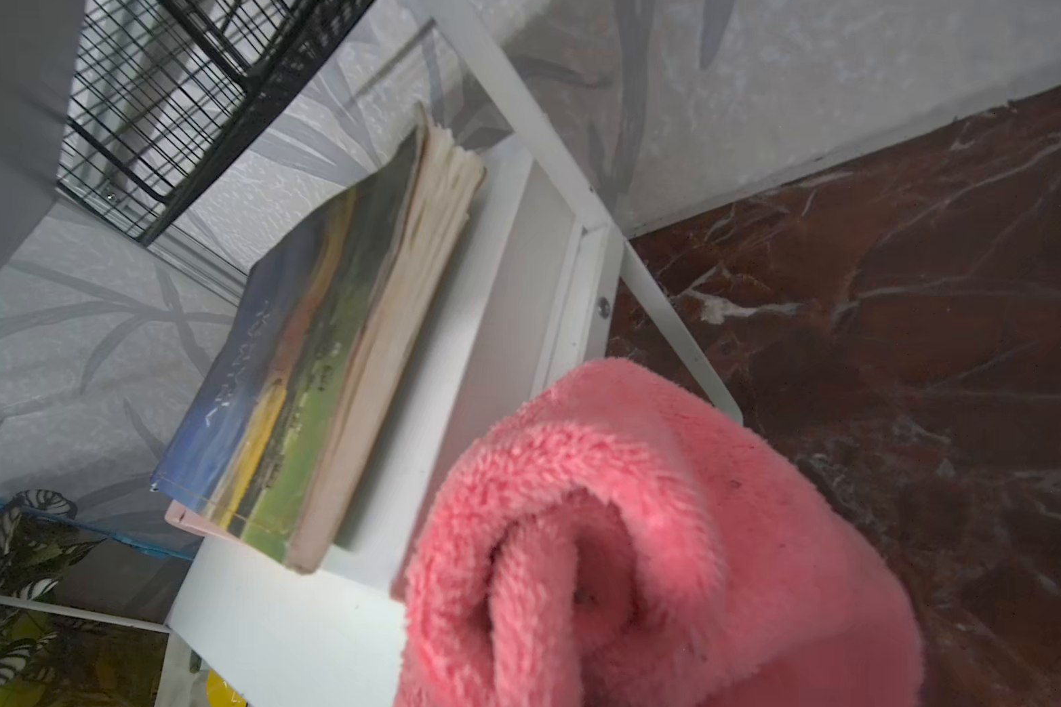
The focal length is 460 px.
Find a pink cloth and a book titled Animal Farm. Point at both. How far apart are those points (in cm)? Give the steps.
Pink cloth: at (669, 593), depth ≈ 7.8 cm
Book titled Animal Farm: at (271, 446), depth ≈ 16.2 cm
Difference across the image ≈ 11.2 cm
Depth difference = 16.2 - 7.8 = 8.4 cm
Distance = √(difference across the image² + depth difference²) = √(11.2² + 8.4²) = 14.0 cm
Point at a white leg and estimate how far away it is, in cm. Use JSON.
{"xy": [502, 87], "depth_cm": 14.6}
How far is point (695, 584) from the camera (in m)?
0.08
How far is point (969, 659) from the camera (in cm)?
19.0
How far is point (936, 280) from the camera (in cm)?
25.9
